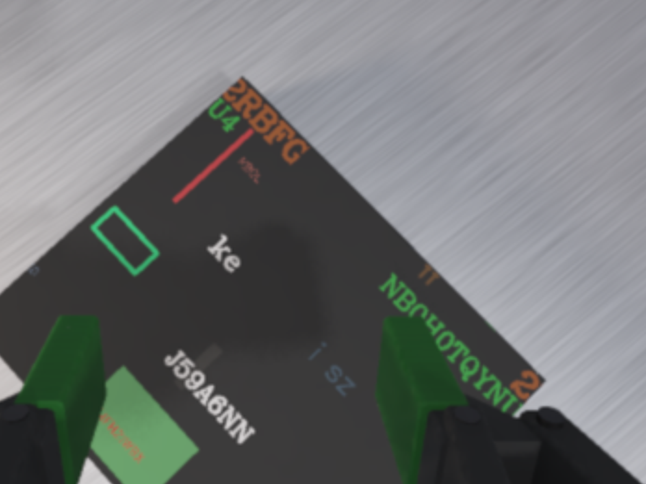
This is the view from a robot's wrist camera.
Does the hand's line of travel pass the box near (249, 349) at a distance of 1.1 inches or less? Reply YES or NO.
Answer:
NO
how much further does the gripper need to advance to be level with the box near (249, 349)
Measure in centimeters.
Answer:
6.0
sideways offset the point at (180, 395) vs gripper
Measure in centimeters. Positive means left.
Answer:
+2.1
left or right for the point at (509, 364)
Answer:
right
